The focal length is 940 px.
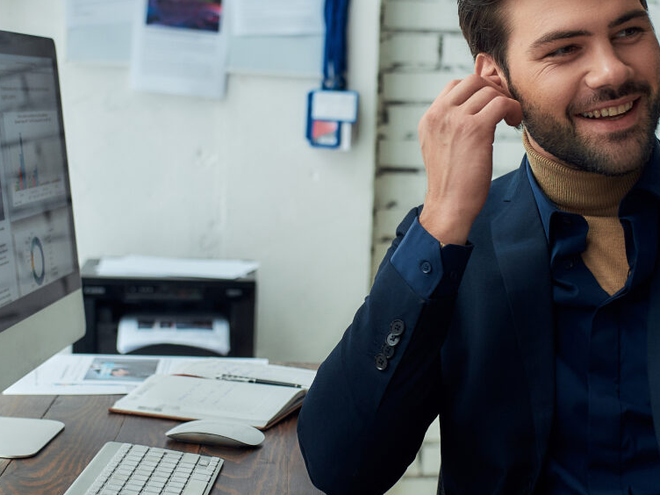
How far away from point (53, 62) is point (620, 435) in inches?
37.7

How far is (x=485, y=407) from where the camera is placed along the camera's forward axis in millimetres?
1229

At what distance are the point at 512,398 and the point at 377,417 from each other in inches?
7.6

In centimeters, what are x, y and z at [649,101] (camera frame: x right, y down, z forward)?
(43, -20, 127)

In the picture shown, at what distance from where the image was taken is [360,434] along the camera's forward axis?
113 cm

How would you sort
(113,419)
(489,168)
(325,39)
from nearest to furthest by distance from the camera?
(489,168)
(113,419)
(325,39)

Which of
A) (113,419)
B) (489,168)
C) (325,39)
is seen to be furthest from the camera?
(325,39)

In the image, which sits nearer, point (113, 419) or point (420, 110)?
point (113, 419)

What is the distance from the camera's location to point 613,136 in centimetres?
125

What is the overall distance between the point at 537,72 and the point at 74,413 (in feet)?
2.79

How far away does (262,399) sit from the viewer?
1.51 metres

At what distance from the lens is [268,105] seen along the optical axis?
2.63 meters

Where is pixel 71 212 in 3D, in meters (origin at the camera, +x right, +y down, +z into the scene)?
(-0.40, -0.05, 1.45)

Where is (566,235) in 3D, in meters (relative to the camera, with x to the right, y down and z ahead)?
(0.32, -0.02, 1.28)

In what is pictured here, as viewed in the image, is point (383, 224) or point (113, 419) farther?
point (383, 224)

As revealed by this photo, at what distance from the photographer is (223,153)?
2.64m

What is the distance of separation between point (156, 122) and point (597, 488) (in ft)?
5.79

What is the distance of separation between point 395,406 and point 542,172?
1.35 ft

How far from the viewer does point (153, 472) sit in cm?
117

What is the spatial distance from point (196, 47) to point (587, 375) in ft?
5.56

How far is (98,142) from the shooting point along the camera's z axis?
2.60 metres

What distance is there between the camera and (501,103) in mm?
1243

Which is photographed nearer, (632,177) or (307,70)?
(632,177)
